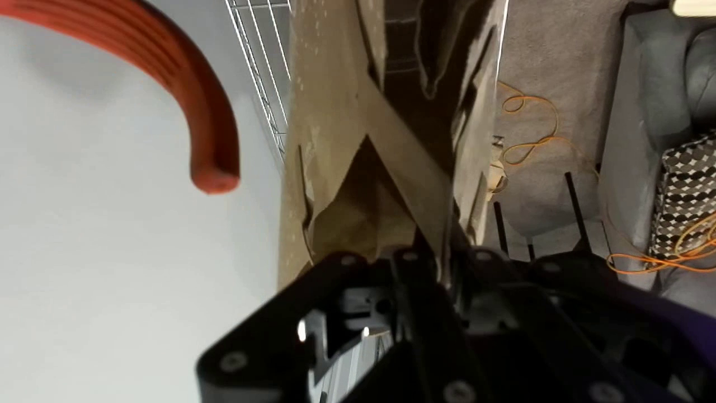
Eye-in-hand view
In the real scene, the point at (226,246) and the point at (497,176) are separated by 0.76 m, point to point.
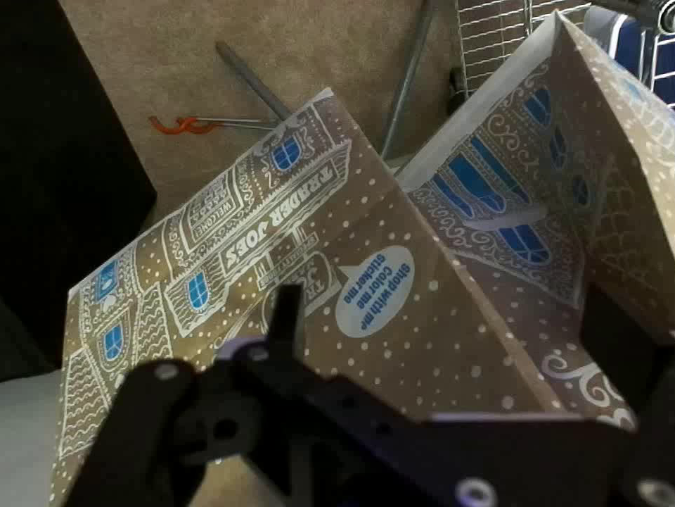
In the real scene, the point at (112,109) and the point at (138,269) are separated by 1.18 m, point to point.
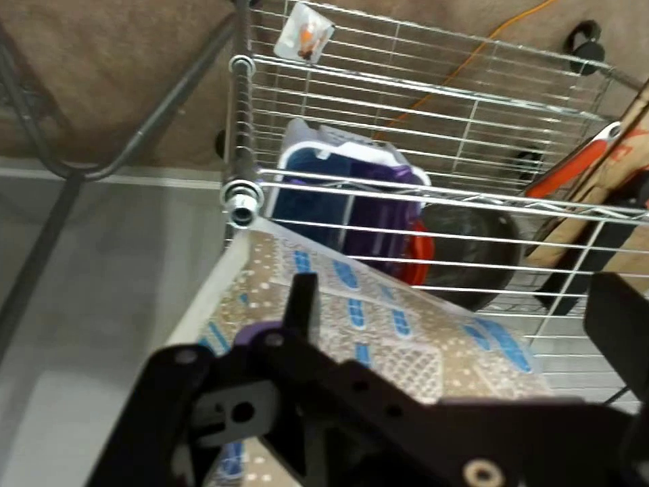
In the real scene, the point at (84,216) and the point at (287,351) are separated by 1.23 m, point to point.
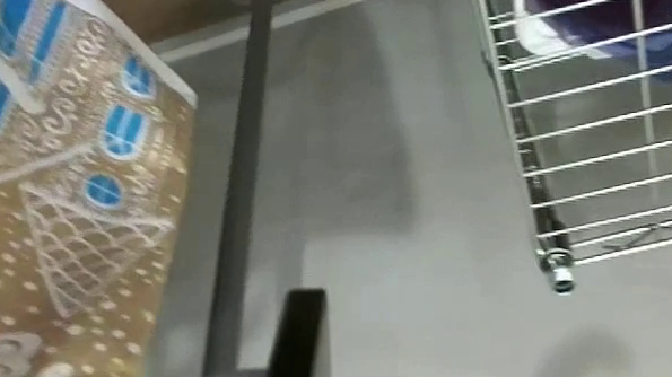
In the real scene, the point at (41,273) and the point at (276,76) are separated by 1.06 m, point to point.
